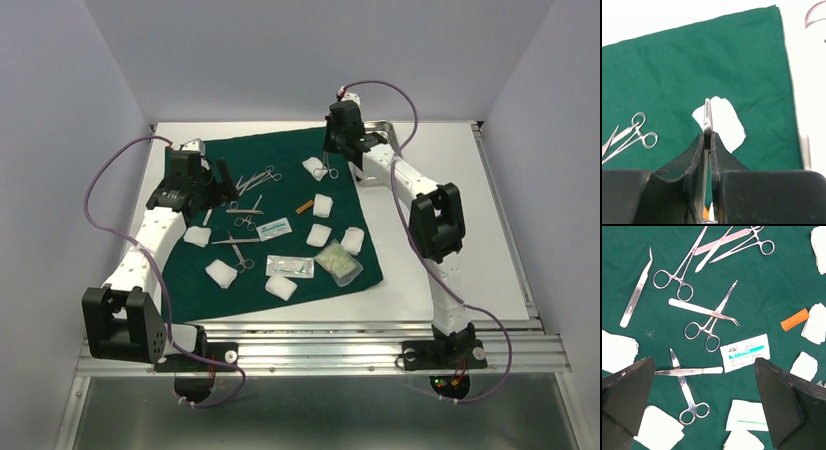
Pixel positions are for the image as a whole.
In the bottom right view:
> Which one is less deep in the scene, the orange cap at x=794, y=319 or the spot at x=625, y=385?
The spot at x=625, y=385
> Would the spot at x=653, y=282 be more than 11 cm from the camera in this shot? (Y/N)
Y
